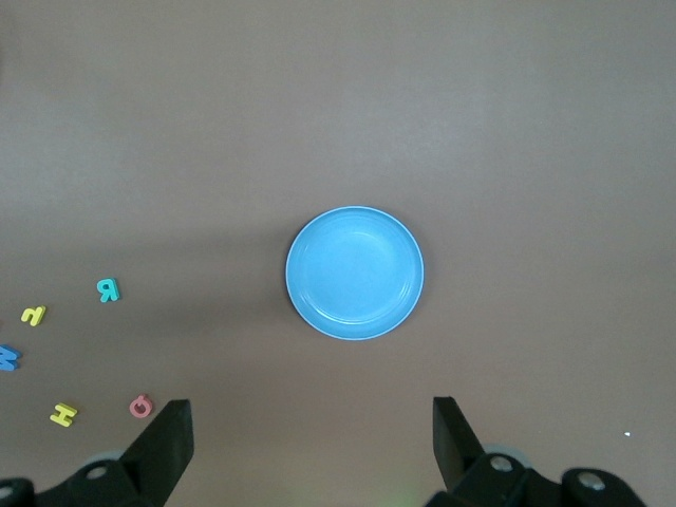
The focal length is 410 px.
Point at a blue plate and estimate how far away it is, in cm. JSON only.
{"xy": [355, 273], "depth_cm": 60.3}
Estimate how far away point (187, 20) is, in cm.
54.4
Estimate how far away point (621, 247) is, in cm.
60.0
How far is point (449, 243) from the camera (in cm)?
59.9
